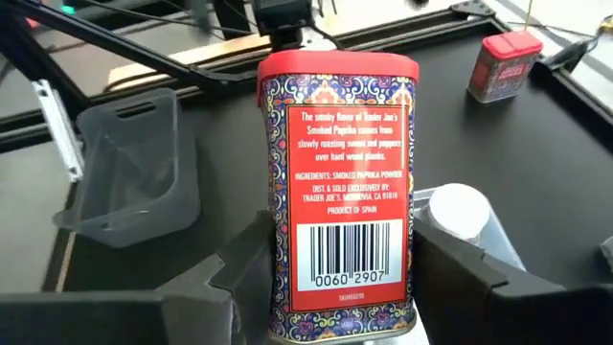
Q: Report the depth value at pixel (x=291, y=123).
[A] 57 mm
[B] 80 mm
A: B
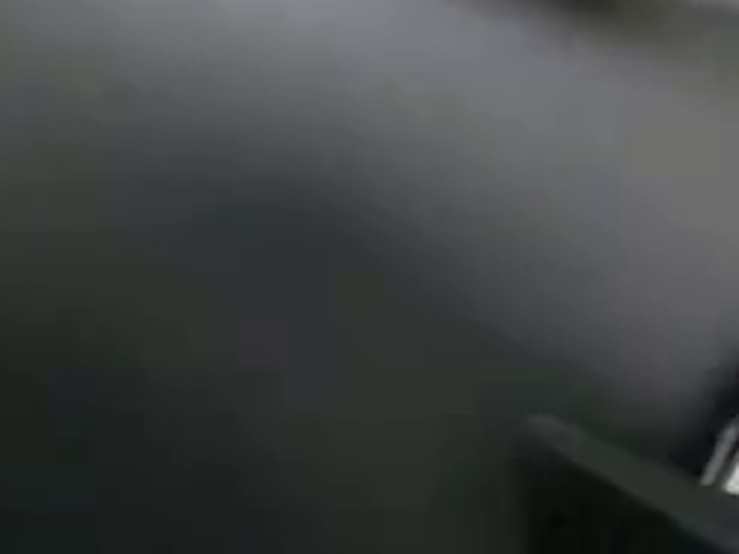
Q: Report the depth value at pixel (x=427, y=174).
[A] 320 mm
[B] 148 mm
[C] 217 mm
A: A
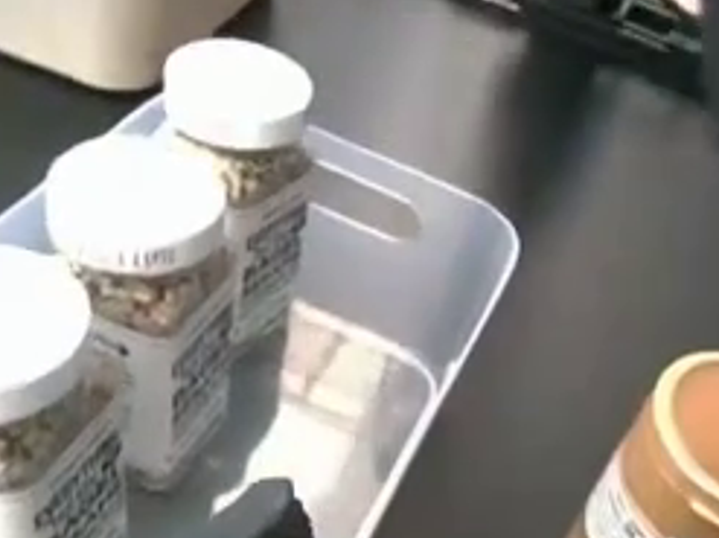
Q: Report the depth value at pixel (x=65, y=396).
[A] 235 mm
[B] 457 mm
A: A
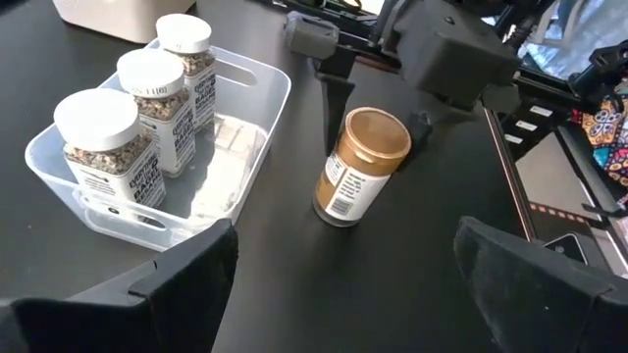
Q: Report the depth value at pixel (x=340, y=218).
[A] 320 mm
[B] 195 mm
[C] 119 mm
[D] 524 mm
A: A
